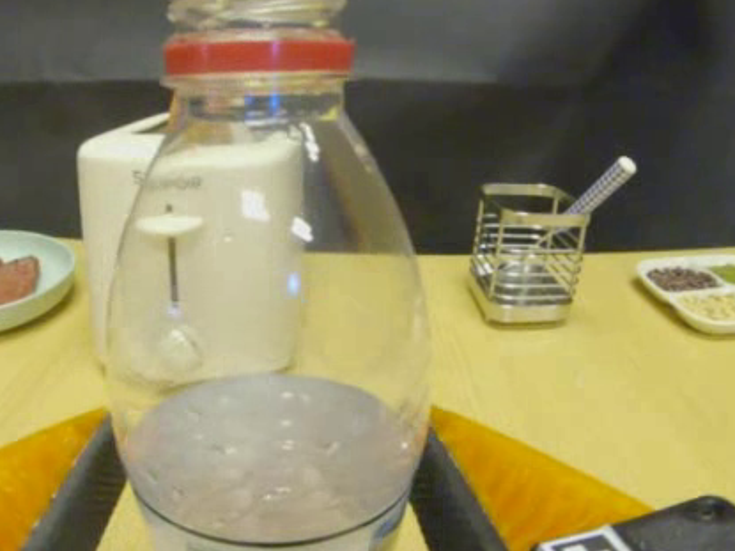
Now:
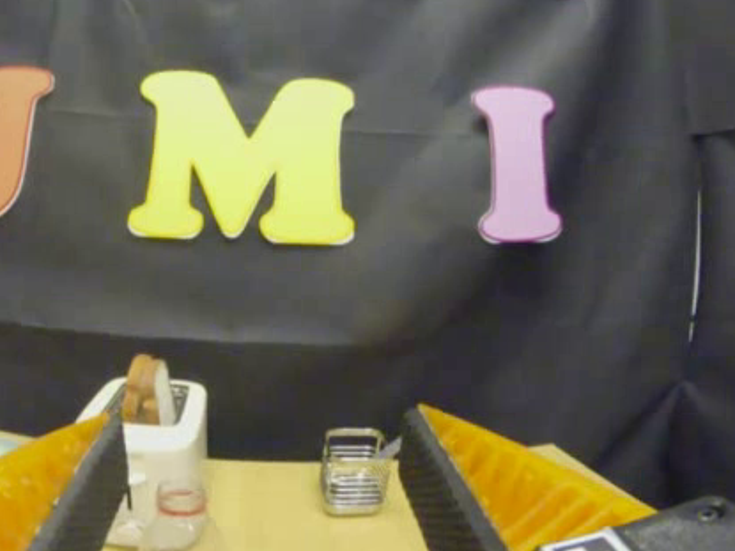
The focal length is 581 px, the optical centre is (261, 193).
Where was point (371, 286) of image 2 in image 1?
[507, 8]
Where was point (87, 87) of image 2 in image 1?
out of view
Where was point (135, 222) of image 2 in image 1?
out of view
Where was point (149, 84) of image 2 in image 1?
out of view
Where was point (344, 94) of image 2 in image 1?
out of view
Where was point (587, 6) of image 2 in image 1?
out of view
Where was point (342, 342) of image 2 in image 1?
[478, 86]
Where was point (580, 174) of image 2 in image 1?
out of view
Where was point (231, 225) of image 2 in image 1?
out of view
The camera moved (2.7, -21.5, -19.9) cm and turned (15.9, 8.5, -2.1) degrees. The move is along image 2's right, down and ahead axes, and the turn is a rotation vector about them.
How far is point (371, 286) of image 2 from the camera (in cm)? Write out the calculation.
Same point in image 1: (507, 8)
Lens distortion: too large to triangulate
Depth: about 87.6 cm
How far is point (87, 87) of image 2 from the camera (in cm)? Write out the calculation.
Same point in image 1: out of view, so can't triangulate
Depth: about 94.1 cm
